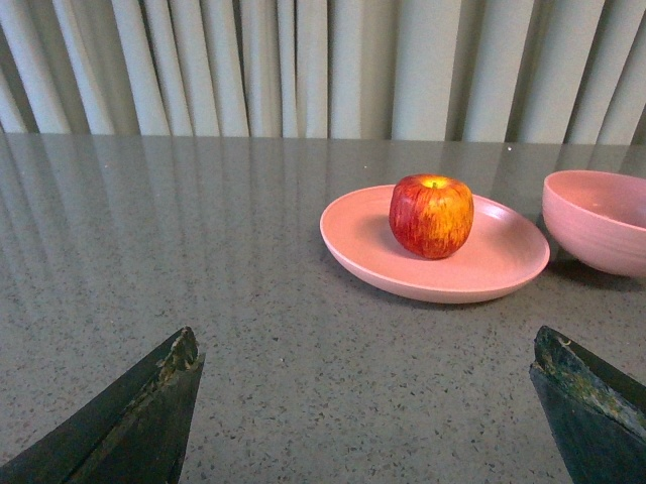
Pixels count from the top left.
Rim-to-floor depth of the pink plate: 2.4 centimetres
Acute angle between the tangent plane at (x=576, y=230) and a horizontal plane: 74°
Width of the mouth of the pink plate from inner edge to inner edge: 18.1 centimetres
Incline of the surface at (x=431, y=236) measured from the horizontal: 79°
